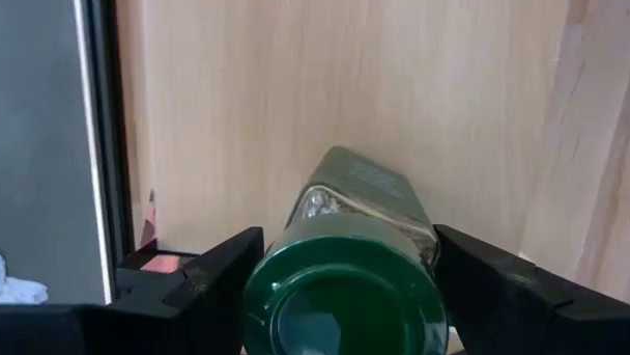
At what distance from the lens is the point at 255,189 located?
178mm

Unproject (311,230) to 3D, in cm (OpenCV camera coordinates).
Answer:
(-0.1, 1.2, 7.5)

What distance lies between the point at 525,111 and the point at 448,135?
3.6 cm

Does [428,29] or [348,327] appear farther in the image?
[428,29]

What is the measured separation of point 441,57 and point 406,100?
0.079 ft

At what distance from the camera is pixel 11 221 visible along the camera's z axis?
1333 mm

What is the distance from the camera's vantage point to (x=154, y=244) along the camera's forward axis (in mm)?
194

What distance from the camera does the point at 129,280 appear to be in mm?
162

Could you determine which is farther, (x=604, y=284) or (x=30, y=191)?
(x=30, y=191)

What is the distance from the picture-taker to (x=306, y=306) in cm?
7.0

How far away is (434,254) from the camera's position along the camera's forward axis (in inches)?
3.62

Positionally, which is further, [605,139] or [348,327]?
[605,139]

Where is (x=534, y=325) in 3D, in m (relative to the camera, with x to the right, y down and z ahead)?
(0.040, 0.027, 0.060)

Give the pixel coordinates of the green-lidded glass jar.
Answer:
(345,302)

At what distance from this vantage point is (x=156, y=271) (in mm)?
167

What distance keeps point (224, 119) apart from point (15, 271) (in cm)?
176.0

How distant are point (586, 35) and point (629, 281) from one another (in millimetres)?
229

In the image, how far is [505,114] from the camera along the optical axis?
15.4 cm
